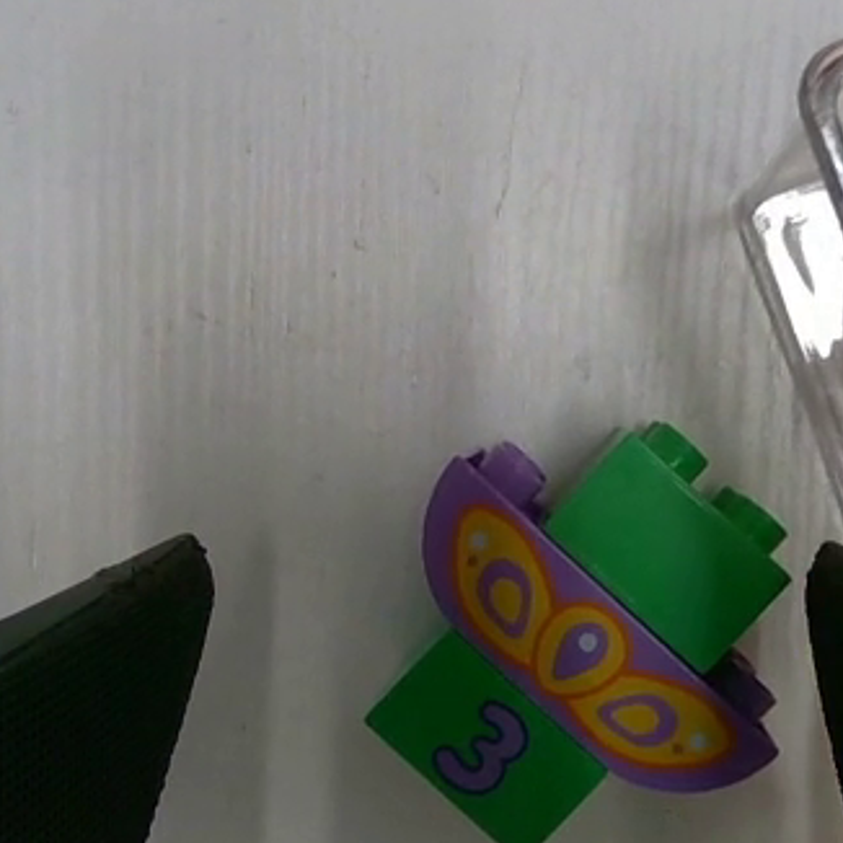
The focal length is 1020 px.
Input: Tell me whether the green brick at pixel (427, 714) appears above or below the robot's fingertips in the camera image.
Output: The green brick at pixel (427, 714) appears below the robot's fingertips in the camera image.
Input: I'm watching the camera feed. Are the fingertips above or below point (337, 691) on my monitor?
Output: The fingertips appear above point (337, 691) in the image.
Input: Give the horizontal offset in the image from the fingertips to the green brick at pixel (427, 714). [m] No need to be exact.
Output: 0.01 metres to the left, more or less.
